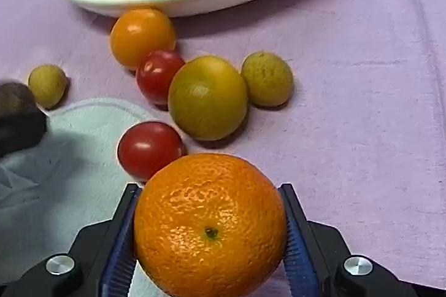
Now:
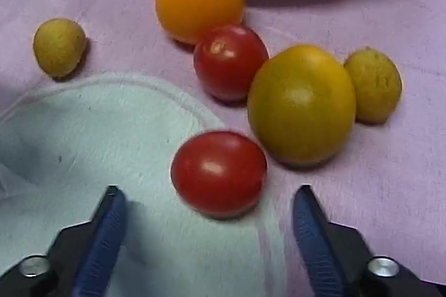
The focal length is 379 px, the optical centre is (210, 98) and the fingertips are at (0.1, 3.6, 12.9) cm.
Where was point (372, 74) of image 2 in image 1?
[258, 68]
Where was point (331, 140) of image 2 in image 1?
[226, 120]
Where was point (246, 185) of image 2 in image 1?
[169, 157]
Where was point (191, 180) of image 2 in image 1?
[128, 156]
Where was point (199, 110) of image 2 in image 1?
[144, 116]
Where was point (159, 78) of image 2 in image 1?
[118, 98]
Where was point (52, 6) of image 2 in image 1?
[41, 58]
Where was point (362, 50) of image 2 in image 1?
[255, 53]
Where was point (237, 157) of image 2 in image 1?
[160, 138]
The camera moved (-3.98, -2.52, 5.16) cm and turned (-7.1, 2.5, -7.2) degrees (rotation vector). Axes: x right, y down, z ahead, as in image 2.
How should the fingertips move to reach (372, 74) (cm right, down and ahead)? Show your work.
Same point in image 1: (258, 68)
Lens distortion: too large to triangulate
Depth by eye ≈ 13.0 cm
Right of the camera ≈ 5.9 cm
Down from the camera ≈ -0.9 cm
Offset = (right, down, depth) − fingertips = (5.9, -0.9, 13.0) − (0.1, 3.6, 12.9) = (5.8, -4.5, 0.1) cm
Would closing now pinch that exact spot? no
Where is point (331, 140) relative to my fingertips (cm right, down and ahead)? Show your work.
Same point in image 1: (226, 120)
Lens distortion: small
With the camera's turn undone = (226, 120) rotated by (7.1, -2.5, 7.2) degrees = (210, 74)
Parallax in x = 210 − 331 = -121 px
Pixels from centre = 210 − 210 = 0 px
Depth = (focal length × move right − pixels from centre × move ahead) ÷ parallax = (379 × (-3.98) − 0 × 5.16) ÷ (-121) = (-1508.42 − 0) ÷ (-121) = -1508.42 ÷ (-121) = 12.5 cm
Right of the camera ≈ 4.2 cm
Down from the camera ≈ 1.5 cm
Offset = (right, down, depth) − fingertips = (4.2, 1.5, 12.5) − (0.1, 3.6, 12.9) = (4.1, -2.1, -0.4) cm
Would closing now pinch that exact spot? no
